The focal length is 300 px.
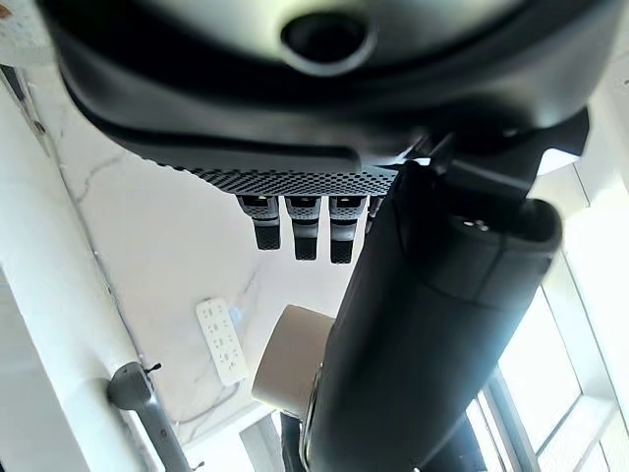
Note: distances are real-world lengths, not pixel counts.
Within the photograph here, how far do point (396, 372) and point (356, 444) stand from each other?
1.28 inches

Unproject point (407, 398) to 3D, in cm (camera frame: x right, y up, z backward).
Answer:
(1.8, -3.4, -6.9)

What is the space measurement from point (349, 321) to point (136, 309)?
71.2cm

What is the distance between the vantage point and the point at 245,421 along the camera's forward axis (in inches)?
28.18

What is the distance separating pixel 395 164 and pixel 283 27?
0.04m

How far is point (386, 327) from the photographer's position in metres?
0.07

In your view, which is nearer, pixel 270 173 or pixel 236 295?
pixel 270 173

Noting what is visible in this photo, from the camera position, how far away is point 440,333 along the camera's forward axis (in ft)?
0.20

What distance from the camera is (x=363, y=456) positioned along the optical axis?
0.08 meters

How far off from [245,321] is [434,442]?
73.1 centimetres

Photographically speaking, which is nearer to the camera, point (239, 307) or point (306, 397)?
point (306, 397)

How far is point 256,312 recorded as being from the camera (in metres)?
0.77

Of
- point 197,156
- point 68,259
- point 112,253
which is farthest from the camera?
point 112,253

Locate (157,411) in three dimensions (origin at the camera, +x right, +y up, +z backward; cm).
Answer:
(-20.6, -19.4, -35.8)

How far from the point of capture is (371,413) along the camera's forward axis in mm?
76

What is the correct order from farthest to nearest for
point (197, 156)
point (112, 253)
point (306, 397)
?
point (112, 253), point (306, 397), point (197, 156)

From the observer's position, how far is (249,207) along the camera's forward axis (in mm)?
134

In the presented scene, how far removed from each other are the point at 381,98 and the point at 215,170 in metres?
0.04

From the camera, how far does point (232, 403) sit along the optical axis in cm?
70.2

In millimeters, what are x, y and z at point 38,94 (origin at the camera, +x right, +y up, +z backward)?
(-624, 332, -627)

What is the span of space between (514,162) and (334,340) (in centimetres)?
6.1

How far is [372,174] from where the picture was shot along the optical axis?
8.2 cm
